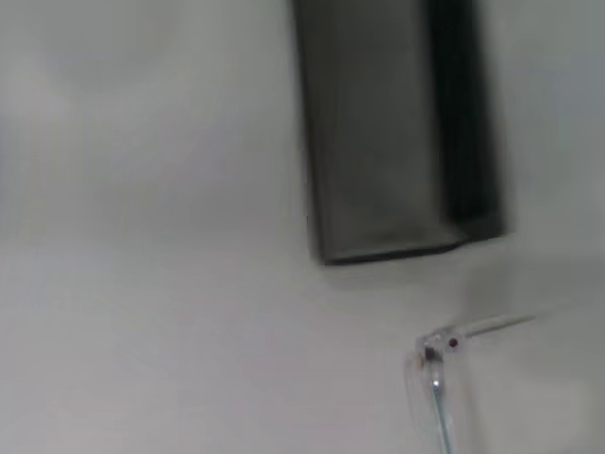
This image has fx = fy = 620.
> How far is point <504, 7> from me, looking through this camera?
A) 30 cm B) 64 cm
A
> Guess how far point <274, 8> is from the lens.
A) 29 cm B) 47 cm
A
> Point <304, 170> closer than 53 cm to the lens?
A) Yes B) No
A
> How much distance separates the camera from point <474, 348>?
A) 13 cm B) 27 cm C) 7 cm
B
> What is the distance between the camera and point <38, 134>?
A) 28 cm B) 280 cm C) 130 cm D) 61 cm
A
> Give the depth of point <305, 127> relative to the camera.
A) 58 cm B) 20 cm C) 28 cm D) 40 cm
C
